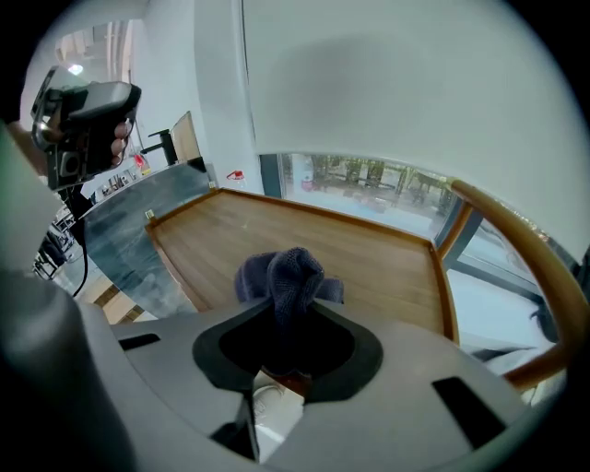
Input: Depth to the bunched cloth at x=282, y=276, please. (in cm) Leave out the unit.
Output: 8.9
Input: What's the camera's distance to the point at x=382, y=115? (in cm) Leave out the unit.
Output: 27.5
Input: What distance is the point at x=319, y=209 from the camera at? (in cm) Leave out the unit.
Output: 31.0
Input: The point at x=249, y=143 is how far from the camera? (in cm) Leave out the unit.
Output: 56.7
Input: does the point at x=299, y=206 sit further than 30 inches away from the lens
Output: no
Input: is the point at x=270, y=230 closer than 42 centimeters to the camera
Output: yes
